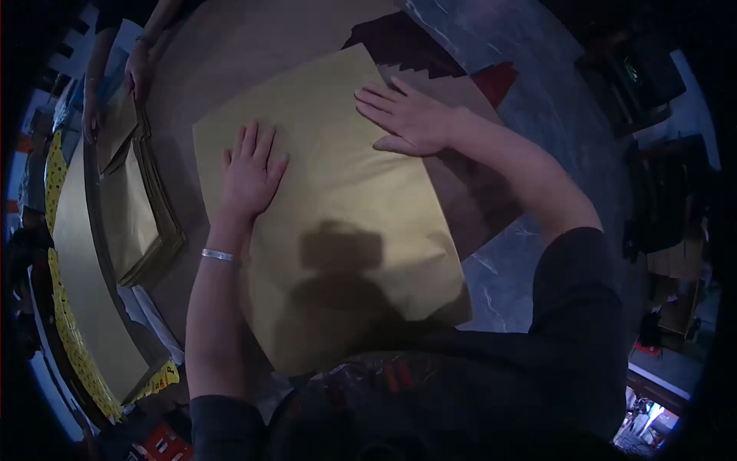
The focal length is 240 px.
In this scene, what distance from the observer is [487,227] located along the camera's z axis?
337 mm

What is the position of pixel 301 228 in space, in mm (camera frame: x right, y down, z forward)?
(-97, -4, 335)

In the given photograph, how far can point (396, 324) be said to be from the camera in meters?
0.355

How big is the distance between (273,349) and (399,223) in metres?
0.293

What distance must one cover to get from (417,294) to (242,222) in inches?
10.80

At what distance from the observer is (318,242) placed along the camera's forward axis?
335mm

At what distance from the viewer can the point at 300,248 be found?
0.336m

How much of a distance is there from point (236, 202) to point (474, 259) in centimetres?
85.4

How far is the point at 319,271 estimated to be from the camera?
1.116 feet

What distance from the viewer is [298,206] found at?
13.21 inches

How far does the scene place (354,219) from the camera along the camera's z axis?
334 millimetres

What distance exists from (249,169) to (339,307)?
0.807 feet

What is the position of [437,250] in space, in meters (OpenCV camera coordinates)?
(0.101, 0.028, 0.334)

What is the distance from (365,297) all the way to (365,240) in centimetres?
8.8

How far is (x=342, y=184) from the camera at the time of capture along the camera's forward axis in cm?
33.1

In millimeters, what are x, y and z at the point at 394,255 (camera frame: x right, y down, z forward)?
(37, 34, 339)

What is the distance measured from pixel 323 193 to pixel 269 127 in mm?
142

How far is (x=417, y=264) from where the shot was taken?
337mm
